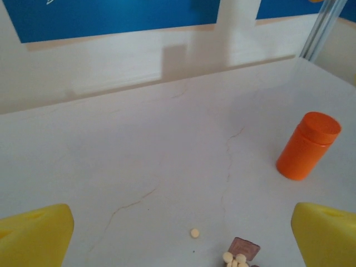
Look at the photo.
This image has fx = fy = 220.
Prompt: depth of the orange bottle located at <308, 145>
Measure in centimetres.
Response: Close to 31.6 cm.

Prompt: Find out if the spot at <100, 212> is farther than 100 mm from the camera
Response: Yep.

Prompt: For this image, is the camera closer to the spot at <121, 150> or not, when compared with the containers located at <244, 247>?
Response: Nope.

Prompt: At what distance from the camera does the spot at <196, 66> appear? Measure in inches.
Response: 23.8 in or so.

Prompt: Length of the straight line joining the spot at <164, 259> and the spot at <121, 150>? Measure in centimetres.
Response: They're about 19.4 cm apart.

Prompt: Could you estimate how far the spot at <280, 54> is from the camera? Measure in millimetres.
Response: About 720 mm.

